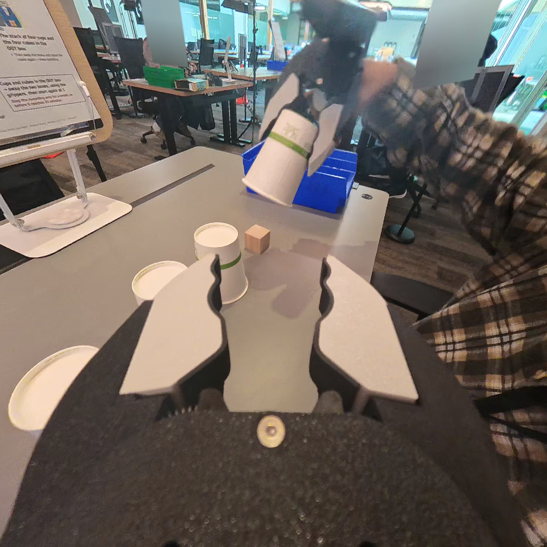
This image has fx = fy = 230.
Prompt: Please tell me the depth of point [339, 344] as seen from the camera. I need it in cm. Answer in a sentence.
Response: Point [339, 344] is at a depth of 7cm.

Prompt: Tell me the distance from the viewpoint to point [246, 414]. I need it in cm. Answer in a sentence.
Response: The distance from the camera to point [246, 414] is 5cm.

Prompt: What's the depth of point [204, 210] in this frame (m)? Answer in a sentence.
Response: Point [204, 210] appears at a camera distance of 0.59m.

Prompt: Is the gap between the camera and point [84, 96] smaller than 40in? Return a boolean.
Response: True

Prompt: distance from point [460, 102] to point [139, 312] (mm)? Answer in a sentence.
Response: Going straight from point [460, 102] to point [139, 312] covers 454mm.

